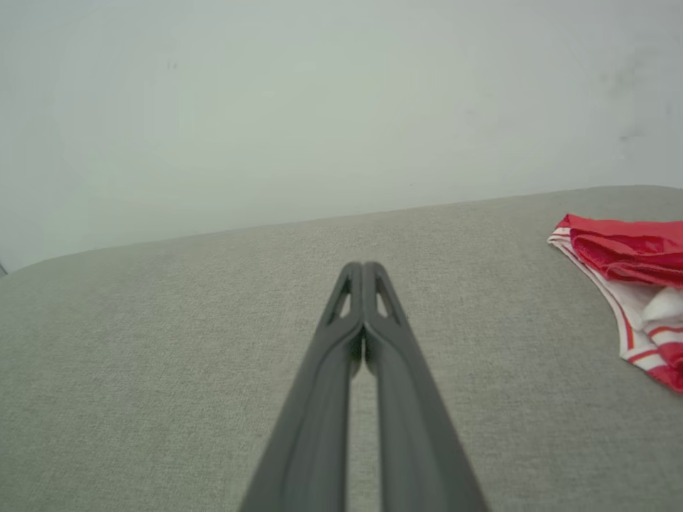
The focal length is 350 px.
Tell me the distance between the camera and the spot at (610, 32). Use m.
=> About 0.469 m from the camera.
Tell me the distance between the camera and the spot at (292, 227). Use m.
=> About 0.494 m from the camera.
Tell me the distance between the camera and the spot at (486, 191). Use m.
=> About 0.616 m from the camera.
